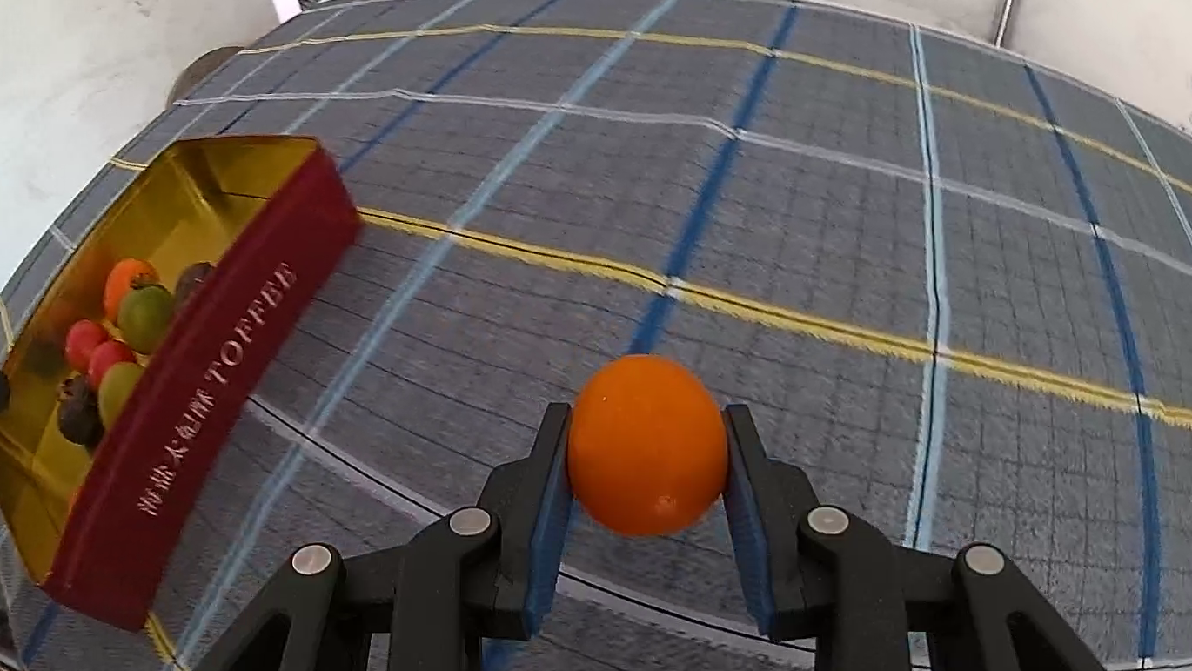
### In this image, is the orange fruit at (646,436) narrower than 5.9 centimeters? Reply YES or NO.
YES

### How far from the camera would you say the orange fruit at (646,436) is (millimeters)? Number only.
98

